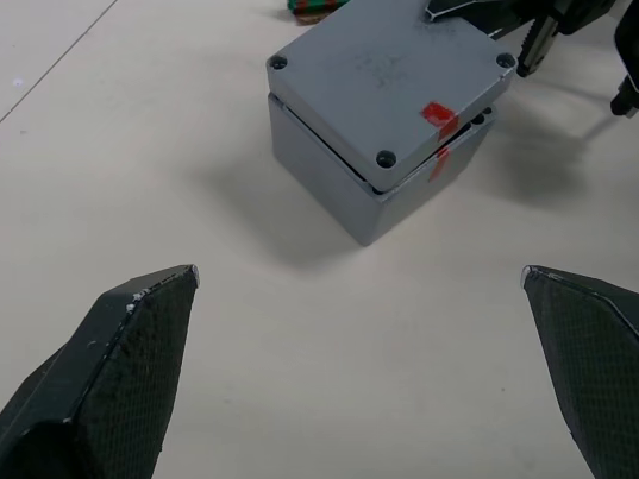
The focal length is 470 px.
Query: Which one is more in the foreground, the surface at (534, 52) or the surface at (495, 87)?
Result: The surface at (495, 87).
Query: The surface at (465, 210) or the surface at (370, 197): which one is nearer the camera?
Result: The surface at (370, 197).
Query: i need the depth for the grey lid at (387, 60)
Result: 180 mm.
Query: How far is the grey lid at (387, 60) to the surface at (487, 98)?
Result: 41 mm.
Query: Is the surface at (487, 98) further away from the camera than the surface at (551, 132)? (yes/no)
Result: No.
